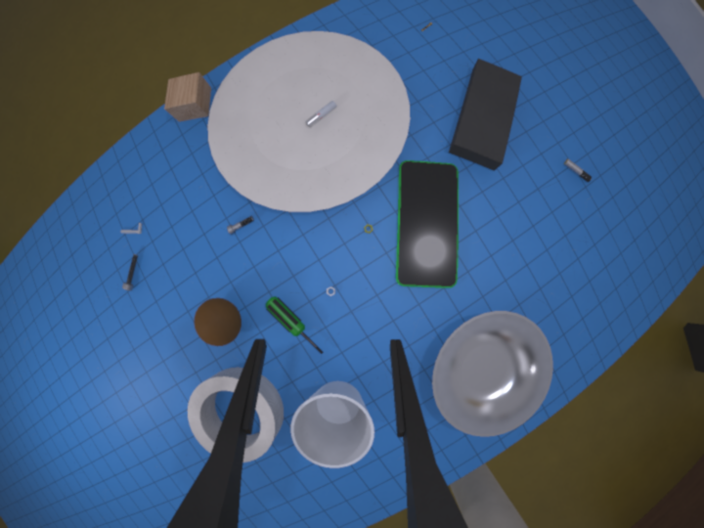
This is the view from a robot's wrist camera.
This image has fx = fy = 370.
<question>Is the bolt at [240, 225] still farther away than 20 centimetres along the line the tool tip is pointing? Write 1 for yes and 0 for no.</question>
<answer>1</answer>
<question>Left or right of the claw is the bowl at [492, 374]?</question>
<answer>right</answer>
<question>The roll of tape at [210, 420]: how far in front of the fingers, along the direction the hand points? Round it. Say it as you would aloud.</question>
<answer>ten centimetres</answer>
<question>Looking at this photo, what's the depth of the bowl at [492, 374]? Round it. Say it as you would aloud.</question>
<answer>forty-one centimetres</answer>
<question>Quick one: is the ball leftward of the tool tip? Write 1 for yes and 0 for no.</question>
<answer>1</answer>
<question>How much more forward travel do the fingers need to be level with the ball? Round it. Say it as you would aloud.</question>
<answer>sixteen centimetres</answer>
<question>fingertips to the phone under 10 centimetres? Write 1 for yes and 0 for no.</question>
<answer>0</answer>
